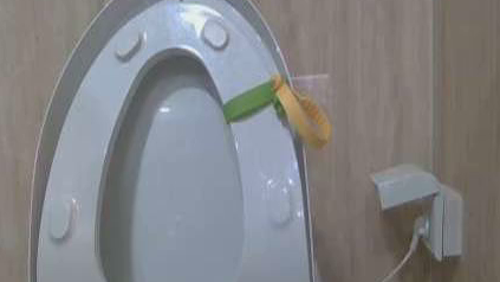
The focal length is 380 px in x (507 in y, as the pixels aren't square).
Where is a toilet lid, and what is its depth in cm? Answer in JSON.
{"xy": [163, 204], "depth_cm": 55.2}
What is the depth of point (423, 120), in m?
0.80
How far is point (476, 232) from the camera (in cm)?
70.4
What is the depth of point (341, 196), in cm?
81.5
